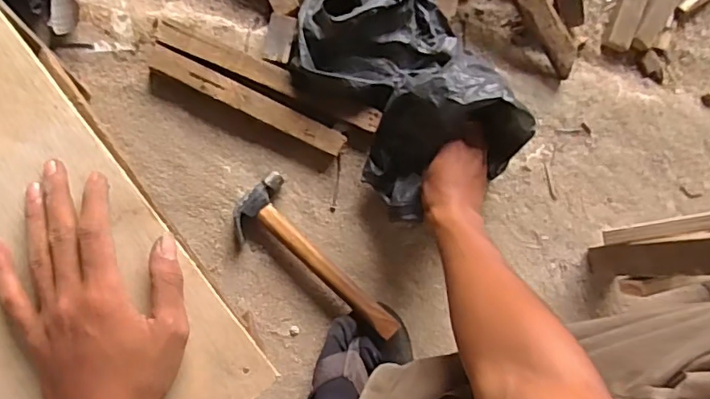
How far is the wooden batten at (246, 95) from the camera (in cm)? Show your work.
Edges: (148, 54), (344, 147)
Physical span ≈ 26.8 cm
Span in the image = √((344 − 148)² + (147 − 54)²) = 217 px
Focal length ≈ 540 px
Distance from the camera = focal length × physical span / span in the image = 540 × 26.8 / 217 = 66.7 cm
